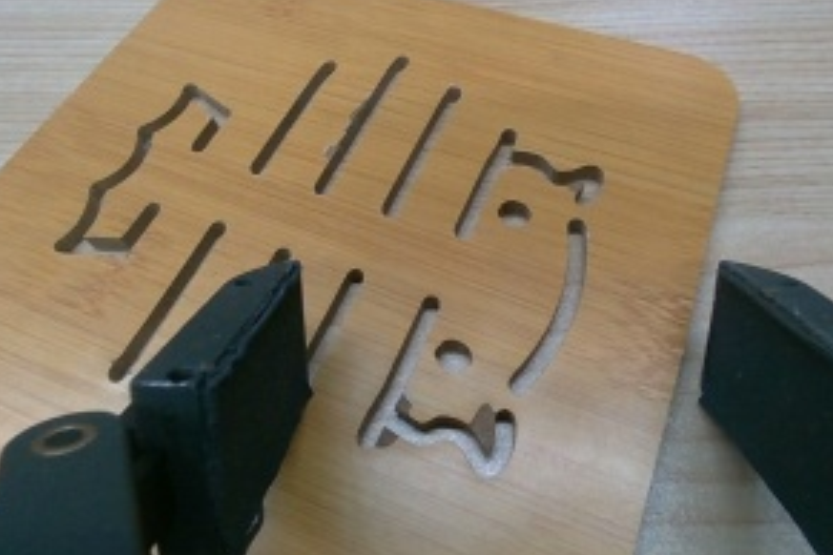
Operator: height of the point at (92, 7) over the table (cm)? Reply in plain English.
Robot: Measured up from the table, the point at (92, 7) is at 0.0 cm.
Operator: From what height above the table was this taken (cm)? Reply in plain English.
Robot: The lens's height over the table is 10.3 cm.
